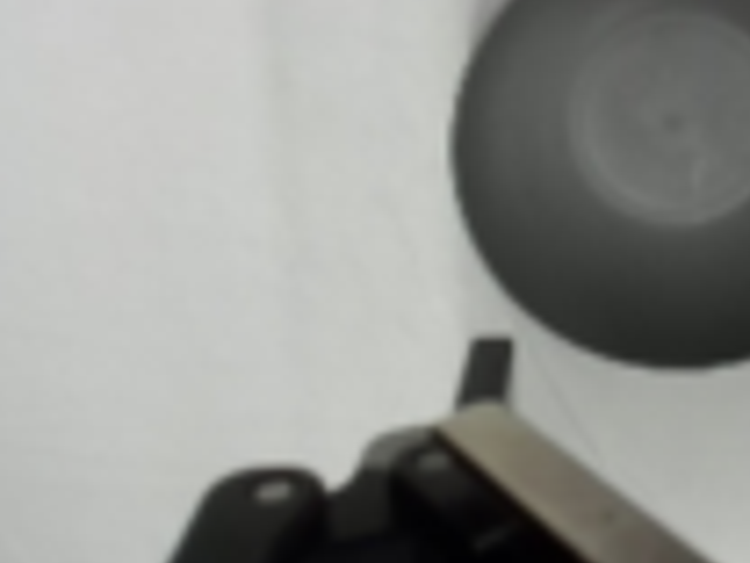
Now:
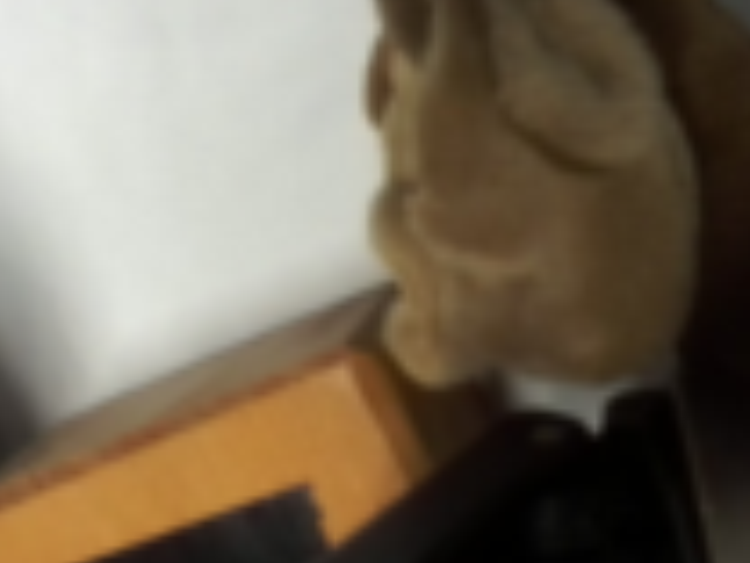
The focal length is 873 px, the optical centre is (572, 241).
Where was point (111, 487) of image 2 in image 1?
out of view
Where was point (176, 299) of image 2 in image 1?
out of view
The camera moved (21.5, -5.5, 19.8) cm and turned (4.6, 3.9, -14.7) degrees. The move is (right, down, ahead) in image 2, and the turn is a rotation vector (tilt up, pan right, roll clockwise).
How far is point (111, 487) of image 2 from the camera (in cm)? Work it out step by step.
Match in image 1: out of view, so can't triangulate
Estimated depth ≈ 14.3 cm
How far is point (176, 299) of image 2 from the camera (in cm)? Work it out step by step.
Match in image 1: out of view, so can't triangulate
Estimated depth ≈ 17.2 cm
